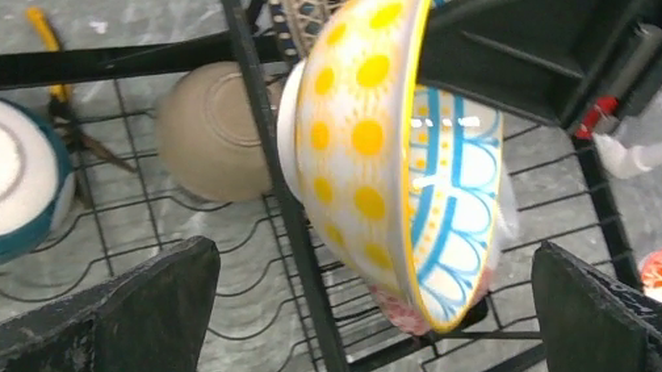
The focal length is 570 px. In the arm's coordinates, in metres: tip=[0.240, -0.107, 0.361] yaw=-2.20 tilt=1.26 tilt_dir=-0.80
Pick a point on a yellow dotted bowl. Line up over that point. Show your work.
Yellow dotted bowl: at (392, 139)
Where the gripper would land: (373, 249)
Gap right in the image ≈ -0.008 m (as if seen from straight overhead; perspective puts the point's pixel right of the landing spot)
Gap up in the image ≈ 0.021 m
Image right, in the arm's axes = (cos(yaw), sin(yaw)) = (cos(-2.20), sin(-2.20)) = (-0.589, -0.808)
Image up, in the arm's axes = (-sin(yaw), cos(yaw)) = (0.808, -0.589)
Move = gap right × image right + gap up × image up = -0.008 × (-0.589, -0.808) + 0.021 × (0.808, -0.589) = (0.022, -0.006) m
New position = tip + move = (0.240, -0.107) + (0.022, -0.006) = (0.262, -0.113) m
Distance to move = √(0.022² + (-0.006)²) = 0.023 m
Lined up already (within 0.02 m)? 0.023 ≥ 0.02, so no
